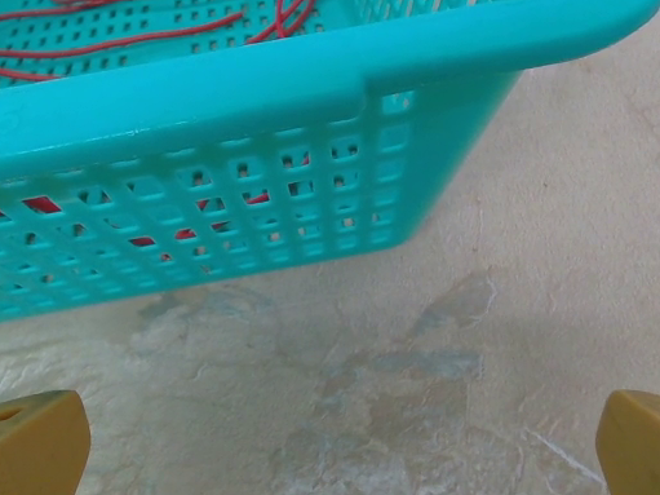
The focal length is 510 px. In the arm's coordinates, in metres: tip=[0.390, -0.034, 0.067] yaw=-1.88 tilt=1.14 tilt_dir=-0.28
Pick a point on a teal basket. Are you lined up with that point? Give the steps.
Teal basket: at (198, 159)
Where the gripper would land if lowered straight down: (351, 481)
Offset right in the picture ≈ -0.026 m
Offset up in the picture ≈ 0.040 m
Picture right, in the arm's axes = (cos(yaw), sin(yaw)) = (cos(-1.88), sin(-1.88)) = (-0.304, -0.953)
Picture up, in the arm's axes = (-sin(yaw), cos(yaw)) = (0.953, -0.304)
Move = offset right × picture right + offset up × picture up = -0.026 × (-0.304, -0.953) + 0.040 × (0.953, -0.304) = (0.046, 0.013) m
Target = tip + move = (0.390, -0.034) + (0.046, 0.013) = (0.436, -0.021) m
Length of the move = √(0.046² + 0.013²) = 0.048 m
Lined up (within 0.02 m)? 0.048 ≥ 0.02, so no
